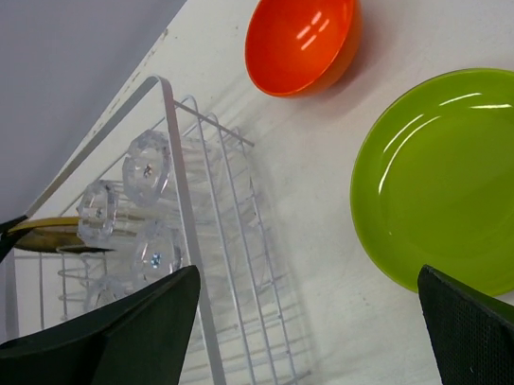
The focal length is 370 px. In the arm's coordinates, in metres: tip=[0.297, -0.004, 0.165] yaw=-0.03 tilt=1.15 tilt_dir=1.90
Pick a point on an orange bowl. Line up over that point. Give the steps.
Orange bowl: pixel (302, 36)
Spot straight below the gripper: (438, 268)
Error right in the picture ≈ -0.100 m
Error up in the picture ≈ 0.208 m
Picture right, in the arm's axes = (cos(yaw), sin(yaw)) = (cos(-0.03), sin(-0.03)) = (1.000, -0.030)
Picture up, in the arm's axes = (-sin(yaw), cos(yaw)) = (0.030, 1.000)
Move = error right · picture right + error up · picture up = -0.100 · (1.000, -0.030) + 0.208 · (0.030, 1.000) = (-0.094, 0.211) m
Target = tip + move = (0.297, -0.004) + (-0.094, 0.211) = (0.203, 0.207) m
Distance to move = √((-0.094)² + 0.211²) = 0.231 m
Lined up already (within 0.02 m)? 0.231 ≥ 0.02, so no
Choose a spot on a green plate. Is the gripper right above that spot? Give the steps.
Green plate: pixel (472, 176)
Spot straight below the gripper: (438, 268)
Error right in the picture ≈ 0.030 m
Error up in the picture ≈ 0.060 m
Picture right, in the arm's axes = (cos(yaw), sin(yaw)) = (cos(-0.03), sin(-0.03)) = (1.000, -0.030)
Picture up, in the arm's axes = (-sin(yaw), cos(yaw)) = (0.030, 1.000)
Move = error right · picture right + error up · picture up = 0.030 · (1.000, -0.030) + 0.060 · (0.030, 1.000) = (0.032, 0.059) m
Target = tip + move = (0.297, -0.004) + (0.032, 0.059) = (0.329, 0.055) m
Distance to move = √(0.032² + 0.059²) = 0.067 m
Lined up (within 0.02 m)? 0.067 ≥ 0.02, so no
